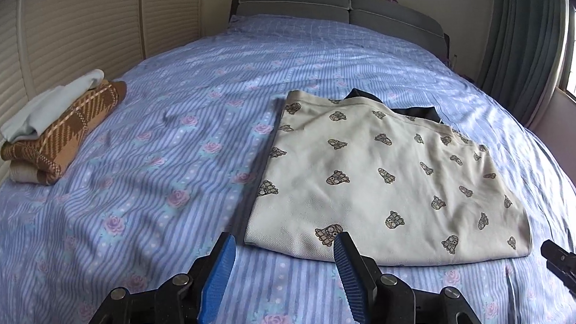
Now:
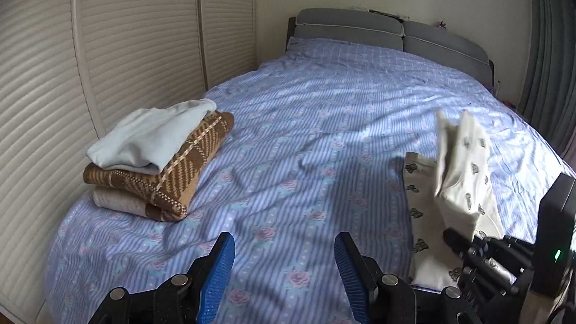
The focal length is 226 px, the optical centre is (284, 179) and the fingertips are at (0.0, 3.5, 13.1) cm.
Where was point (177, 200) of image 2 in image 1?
[52, 161]
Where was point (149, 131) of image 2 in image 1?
[41, 103]
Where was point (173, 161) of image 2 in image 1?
[53, 126]
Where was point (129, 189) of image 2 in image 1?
[25, 158]
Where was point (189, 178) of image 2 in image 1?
[65, 140]
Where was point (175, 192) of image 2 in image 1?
[51, 153]
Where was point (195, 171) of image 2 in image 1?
[72, 134]
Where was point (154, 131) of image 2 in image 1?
[43, 102]
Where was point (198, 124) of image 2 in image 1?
[83, 92]
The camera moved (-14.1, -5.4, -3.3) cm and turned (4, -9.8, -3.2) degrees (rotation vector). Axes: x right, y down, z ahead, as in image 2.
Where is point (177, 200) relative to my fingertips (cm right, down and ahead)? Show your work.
Match in image 1: (52, 161)
Lens distortion: too large to triangulate
Estimated depth ≈ 26.6 cm
Right of the camera ≈ -13.7 cm
Down from the camera ≈ 2.7 cm
From the fingertips = (right, down, depth) − fingertips = (-13.7, 2.7, 26.6) − (0.0, 3.5, 13.1) = (-13.7, -0.8, 13.5) cm
Between the fingers? no
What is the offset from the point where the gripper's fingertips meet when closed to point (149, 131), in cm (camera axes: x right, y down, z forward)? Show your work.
Match in image 1: (41, 103)
Lens distortion: too large to triangulate
Estimated depth ≈ 27.4 cm
Right of the camera ≈ -19.1 cm
Down from the camera ≈ -6.8 cm
From the fingertips = (right, down, depth) − fingertips = (-19.1, -6.8, 27.4) − (0.0, 3.5, 13.1) = (-19.1, -10.3, 14.3) cm
Between the fingers? no
